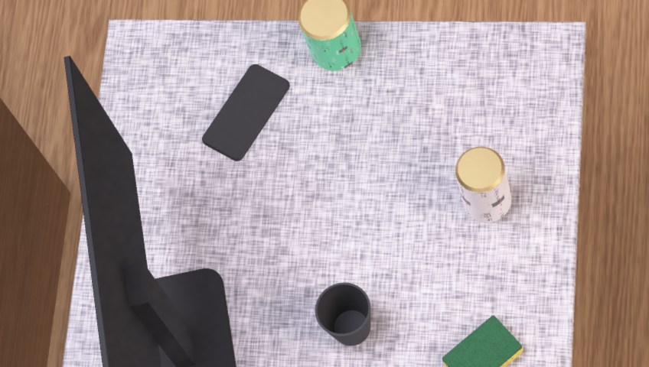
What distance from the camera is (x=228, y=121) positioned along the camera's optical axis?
9.738 feet

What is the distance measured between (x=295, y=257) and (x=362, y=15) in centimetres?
105.0

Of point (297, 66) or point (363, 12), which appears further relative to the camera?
point (363, 12)

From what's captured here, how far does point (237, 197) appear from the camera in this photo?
293.1cm

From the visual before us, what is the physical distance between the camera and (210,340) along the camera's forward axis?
284.6 cm

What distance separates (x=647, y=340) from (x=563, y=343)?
2.579 ft

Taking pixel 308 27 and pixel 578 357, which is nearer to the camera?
pixel 308 27

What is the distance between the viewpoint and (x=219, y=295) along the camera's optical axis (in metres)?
2.869

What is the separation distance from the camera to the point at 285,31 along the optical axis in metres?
3.016

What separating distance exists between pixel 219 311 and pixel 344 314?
173mm

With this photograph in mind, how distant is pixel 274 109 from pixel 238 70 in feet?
0.284

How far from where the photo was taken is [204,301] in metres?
2.869

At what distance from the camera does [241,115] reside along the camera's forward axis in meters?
2.968

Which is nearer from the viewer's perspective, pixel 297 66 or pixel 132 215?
pixel 132 215

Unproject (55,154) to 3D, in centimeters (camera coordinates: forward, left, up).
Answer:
(383.6, 49.6, 5.3)

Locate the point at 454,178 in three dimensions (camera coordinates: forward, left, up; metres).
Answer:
(2.889, -0.181, 0.007)

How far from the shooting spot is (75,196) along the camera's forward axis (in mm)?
3798
